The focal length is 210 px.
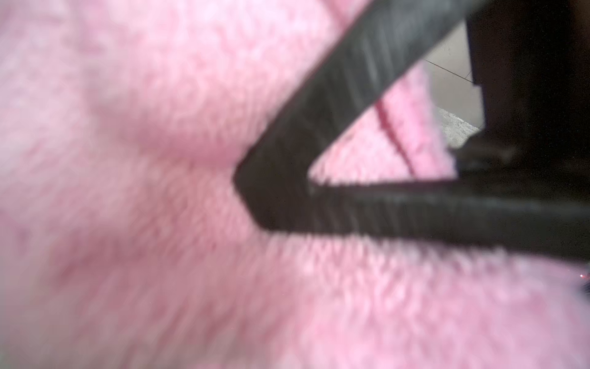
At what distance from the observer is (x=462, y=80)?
19.13 inches

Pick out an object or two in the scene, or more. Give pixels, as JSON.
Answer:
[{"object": "cloth", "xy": [144, 159]}]

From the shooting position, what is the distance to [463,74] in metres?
0.48

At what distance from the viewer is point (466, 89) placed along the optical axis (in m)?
0.49
